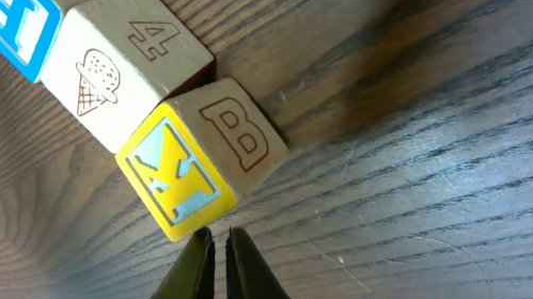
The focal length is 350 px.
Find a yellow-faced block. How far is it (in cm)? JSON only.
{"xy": [205, 148], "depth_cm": 8.6}
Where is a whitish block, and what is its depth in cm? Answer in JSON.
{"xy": [127, 54], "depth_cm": 8.8}
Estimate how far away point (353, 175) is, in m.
0.10
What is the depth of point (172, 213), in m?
0.10
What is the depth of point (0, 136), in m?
0.19
